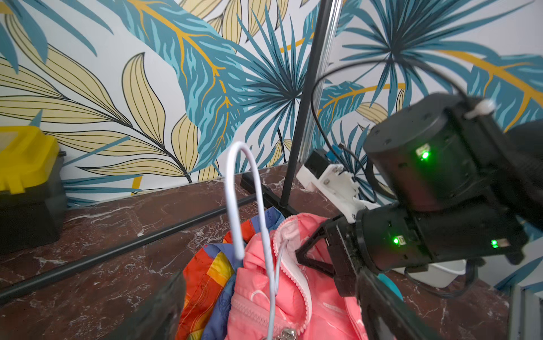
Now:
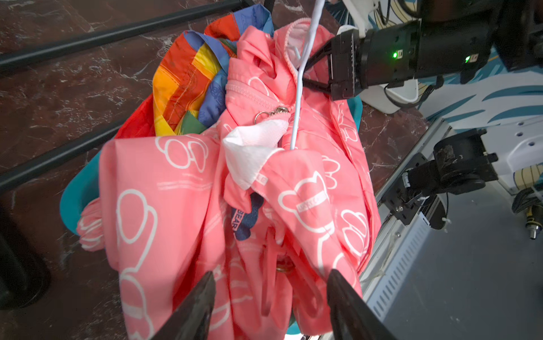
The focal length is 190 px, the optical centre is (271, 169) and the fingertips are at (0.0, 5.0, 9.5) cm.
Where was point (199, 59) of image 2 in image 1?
[215, 266]
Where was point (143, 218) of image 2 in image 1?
out of view
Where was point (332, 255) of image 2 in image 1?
out of view
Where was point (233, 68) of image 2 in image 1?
[238, 280]
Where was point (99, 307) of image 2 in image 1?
out of view
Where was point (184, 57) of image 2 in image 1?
[200, 269]
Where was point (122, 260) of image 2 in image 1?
out of view
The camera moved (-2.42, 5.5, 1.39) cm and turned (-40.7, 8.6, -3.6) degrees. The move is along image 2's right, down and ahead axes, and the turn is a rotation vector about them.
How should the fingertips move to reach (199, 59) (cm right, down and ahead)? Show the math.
Same point in image 1: (215, 266)
Lens distortion: small, but non-square pixels can throw off triangulation
Estimated depth: about 23.7 cm
Right of the camera: about -8.9 cm
Down from the camera: about -12.7 cm
Offset = (right, down, depth) - fingertips = (-8.9, -12.7, 23.7) - (0.0, 5.0, 9.5) = (-8.9, -17.7, 14.2) cm
Between the fingers? no
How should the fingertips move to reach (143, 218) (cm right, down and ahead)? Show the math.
Same point in image 1: out of view, so can't triangulate
Estimated depth: about 10.7 cm
Right of the camera: about -7.2 cm
Down from the camera: about 2.6 cm
Offset = (right, down, depth) - fingertips = (-7.2, 2.6, 10.7) - (0.0, 5.0, 9.5) = (-7.2, -2.4, 1.2) cm
Between the fingers? no
